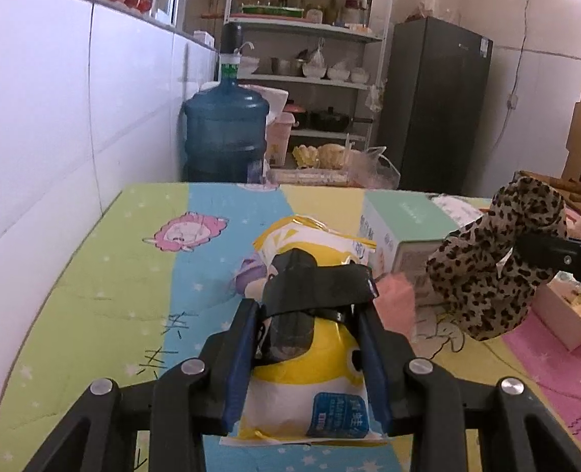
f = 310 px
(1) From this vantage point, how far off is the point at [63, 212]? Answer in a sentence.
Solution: I'd estimate 25.6 cm.
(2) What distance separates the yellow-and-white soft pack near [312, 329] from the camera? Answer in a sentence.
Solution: I'd say 10.5 cm.
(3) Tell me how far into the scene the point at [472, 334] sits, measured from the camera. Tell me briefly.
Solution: 17.1 cm.
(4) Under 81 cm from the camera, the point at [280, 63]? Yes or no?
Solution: no
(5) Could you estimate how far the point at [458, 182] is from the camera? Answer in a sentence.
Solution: It's about 201.3 cm away.
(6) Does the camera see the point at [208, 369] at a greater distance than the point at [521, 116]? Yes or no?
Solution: no
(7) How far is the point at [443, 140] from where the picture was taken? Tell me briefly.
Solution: 183.6 cm.
